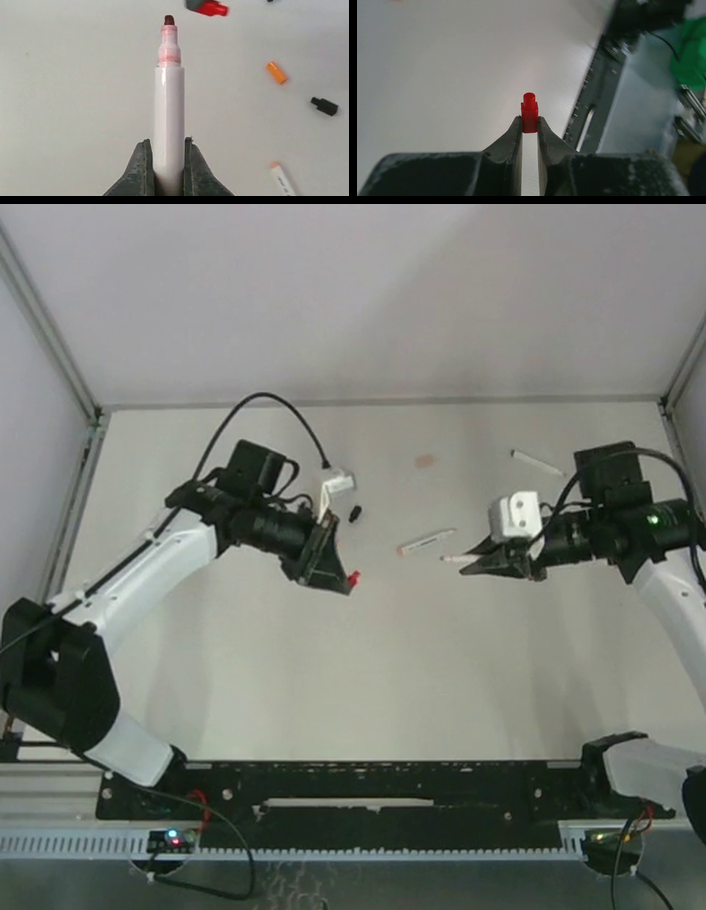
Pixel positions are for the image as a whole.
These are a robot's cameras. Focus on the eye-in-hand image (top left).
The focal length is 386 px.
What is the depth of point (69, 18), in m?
0.476
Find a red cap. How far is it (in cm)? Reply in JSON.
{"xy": [213, 8], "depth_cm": 32.7}
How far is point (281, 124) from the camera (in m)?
0.470
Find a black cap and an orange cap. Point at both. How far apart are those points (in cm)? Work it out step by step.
Black cap: at (323, 107), depth ≈ 48.2 cm
Orange cap: at (276, 72), depth ≈ 49.1 cm
Offset across the image ≈ 7.2 cm
Depth offset = 49.1 - 48.2 = 0.9 cm
Total distance = √(offset across the image² + depth offset²) = √(7.2² + 0.9²) = 7.3 cm
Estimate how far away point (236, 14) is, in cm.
52.7
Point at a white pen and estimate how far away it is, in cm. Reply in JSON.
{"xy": [168, 101], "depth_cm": 11.0}
